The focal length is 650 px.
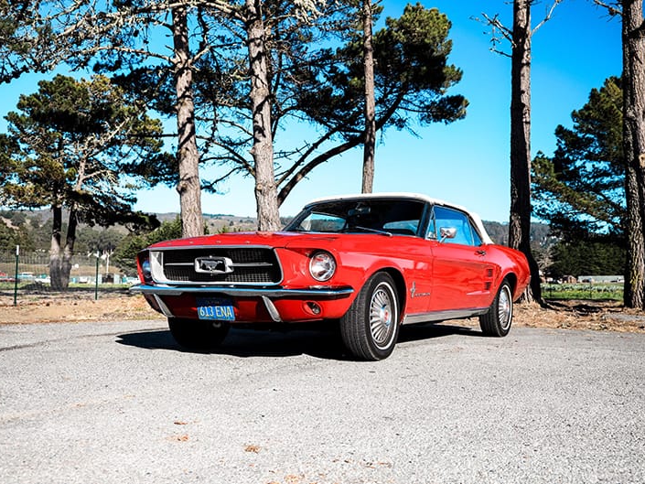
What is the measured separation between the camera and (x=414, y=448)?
122 inches

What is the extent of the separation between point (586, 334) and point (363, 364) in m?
4.68

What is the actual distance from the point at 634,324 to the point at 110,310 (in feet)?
30.1

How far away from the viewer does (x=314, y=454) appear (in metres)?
2.99

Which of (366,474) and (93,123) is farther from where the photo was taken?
(93,123)

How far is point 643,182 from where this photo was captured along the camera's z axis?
1226 cm

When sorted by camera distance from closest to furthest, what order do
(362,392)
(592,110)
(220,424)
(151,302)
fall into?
(220,424) < (362,392) < (151,302) < (592,110)

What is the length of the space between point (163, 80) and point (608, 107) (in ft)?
78.3

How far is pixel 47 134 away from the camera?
127 ft

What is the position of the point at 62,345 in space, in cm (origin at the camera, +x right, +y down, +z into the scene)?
(-265, 106, 666)

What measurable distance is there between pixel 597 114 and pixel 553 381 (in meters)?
31.5

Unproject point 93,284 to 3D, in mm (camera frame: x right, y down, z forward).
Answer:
(-9231, 1699, 26338)

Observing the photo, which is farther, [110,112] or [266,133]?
[110,112]

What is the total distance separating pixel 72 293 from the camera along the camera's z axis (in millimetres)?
25874

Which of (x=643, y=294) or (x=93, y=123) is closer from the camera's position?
(x=643, y=294)

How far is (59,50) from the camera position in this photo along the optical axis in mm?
12641

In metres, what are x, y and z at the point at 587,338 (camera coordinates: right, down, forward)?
(3.39, 1.23, 8.29)

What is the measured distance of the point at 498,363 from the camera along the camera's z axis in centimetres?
575

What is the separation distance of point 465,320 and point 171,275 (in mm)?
6101

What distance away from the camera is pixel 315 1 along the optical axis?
12.7 meters

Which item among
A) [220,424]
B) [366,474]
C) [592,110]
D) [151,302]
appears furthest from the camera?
[592,110]

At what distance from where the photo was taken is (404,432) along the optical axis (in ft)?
11.1

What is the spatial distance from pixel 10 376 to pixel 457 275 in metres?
4.36
